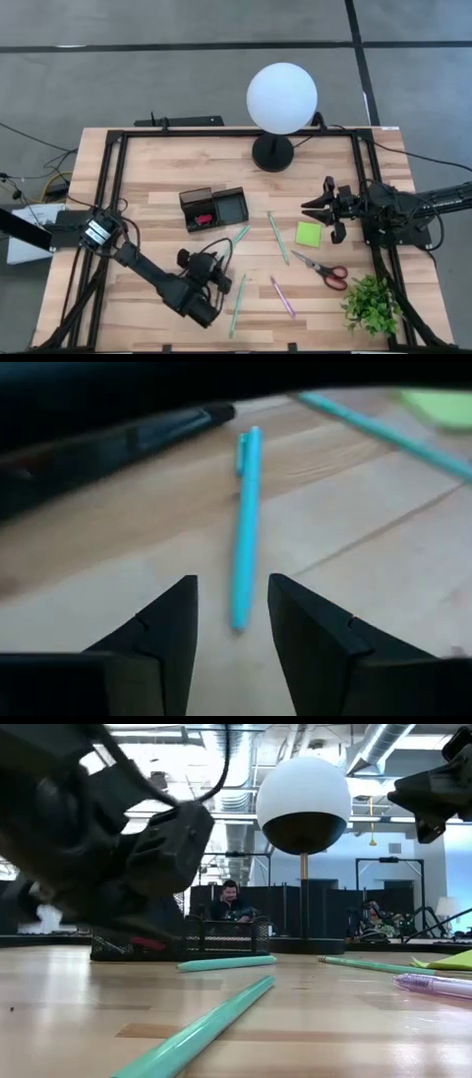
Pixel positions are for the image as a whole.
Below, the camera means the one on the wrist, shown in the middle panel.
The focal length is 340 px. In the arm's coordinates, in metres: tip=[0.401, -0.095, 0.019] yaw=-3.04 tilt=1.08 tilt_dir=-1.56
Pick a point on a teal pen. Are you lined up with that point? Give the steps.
Teal pen: pixel (245, 525)
Going straight down, the gripper lands at: (218, 631)
Offset right in the image ≈ 0.015 m
Offset up in the image ≈ 0.055 m
Image right, in the arm's axes = (cos(yaw), sin(yaw)) = (cos(-3.04), sin(-3.04)) = (-0.995, -0.101)
Image up, in the arm's axes = (-sin(yaw), cos(yaw)) = (0.101, -0.995)
Move = offset right * image right + offset up * image up = 0.015 * (-0.995, -0.101) + 0.055 * (0.101, -0.995) = (-0.009, -0.056) m
Goal = tip + move = (0.401, -0.095) + (-0.009, -0.056) = (0.392, -0.151) m
Distance to move = sqrt((-0.009)^2 + (-0.056)^2) = 0.057 m
Lined up (within 0.02 m)? 0.057 >= 0.02, so no
